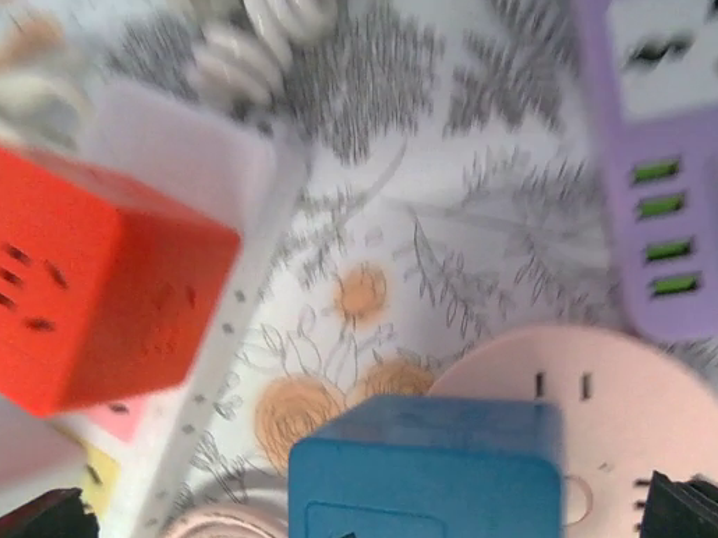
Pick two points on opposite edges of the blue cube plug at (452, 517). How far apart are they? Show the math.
Physical span ~ 5.7 cm
Opposite edges: (290, 517), (562, 517)
Apparent span = 562 - 290 = 272 px
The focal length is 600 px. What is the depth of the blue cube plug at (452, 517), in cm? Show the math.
Depth = focal length * physical span / apparent span = 600 * 5.7 / 272 = 12.6 cm
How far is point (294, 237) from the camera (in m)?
0.23
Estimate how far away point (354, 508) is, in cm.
12.7
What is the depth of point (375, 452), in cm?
12.5
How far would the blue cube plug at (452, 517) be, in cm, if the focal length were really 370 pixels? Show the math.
Depth = focal length * physical span / apparent span = 370 * 5.7 / 272 = 7.8 cm
